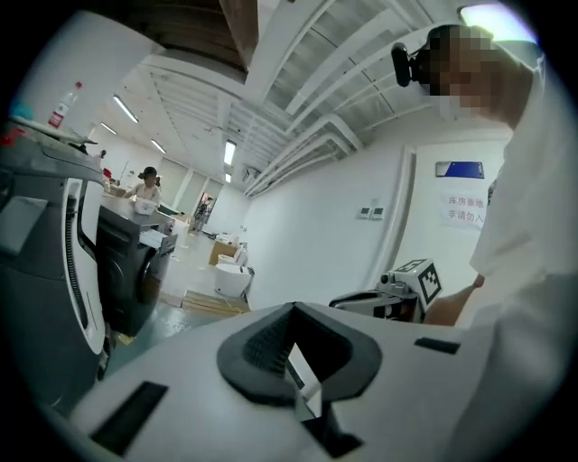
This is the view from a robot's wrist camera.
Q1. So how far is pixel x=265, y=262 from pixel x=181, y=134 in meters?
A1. 4.30m

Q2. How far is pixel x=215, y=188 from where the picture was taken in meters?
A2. 4.56m

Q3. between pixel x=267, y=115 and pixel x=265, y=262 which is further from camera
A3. Pixel x=265, y=262

